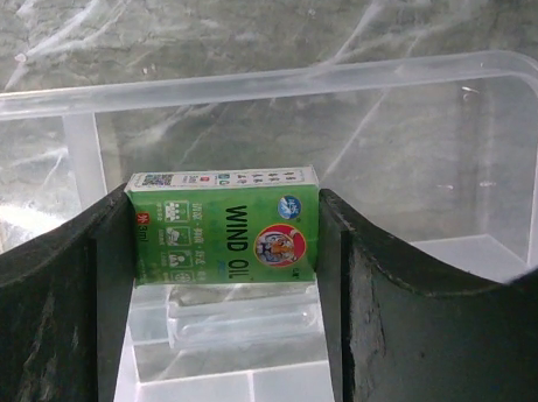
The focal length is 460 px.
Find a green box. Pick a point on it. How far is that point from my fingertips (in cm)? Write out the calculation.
Where the fingertips would meet: at (237, 191), depth ~ 14.9 cm
Green box: at (231, 225), depth ~ 13.1 cm
Forward = object depth - fingertip depth = 13.1 - 14.9 = -1.8 cm
Right of the fingertips ~ -0.1 cm
Down from the fingertips ~ 0.8 cm
Distance = sqrt(forward**2 + right**2 + down**2) = sqrt((-1.8)**2 + (-0.1)**2 + 0.8**2) = 2.0 cm
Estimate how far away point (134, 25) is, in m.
0.149
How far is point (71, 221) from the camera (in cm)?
11.0
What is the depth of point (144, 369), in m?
0.180
